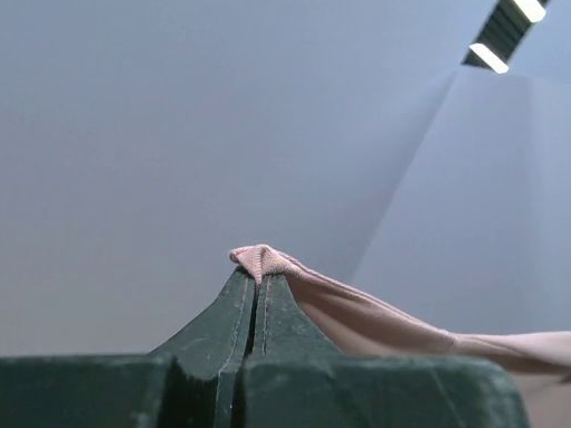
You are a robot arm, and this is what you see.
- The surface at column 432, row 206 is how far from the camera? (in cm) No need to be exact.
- Depth: 108 cm.
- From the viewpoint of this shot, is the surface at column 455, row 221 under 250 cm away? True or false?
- true
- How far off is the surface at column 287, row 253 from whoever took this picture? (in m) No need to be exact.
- 1.03 m from the camera.
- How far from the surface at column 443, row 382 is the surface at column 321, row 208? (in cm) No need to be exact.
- Straight line: 99 cm.
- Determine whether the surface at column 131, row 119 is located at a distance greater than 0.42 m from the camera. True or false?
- true
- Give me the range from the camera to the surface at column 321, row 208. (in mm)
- 1022 mm, roughly.
